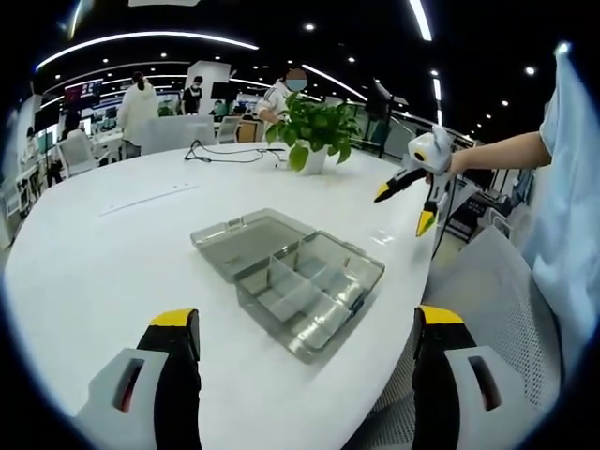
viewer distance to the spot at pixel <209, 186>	49 cm.
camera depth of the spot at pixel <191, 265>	24 cm.
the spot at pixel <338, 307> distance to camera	18 cm.
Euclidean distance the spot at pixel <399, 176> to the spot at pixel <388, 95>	198 cm.
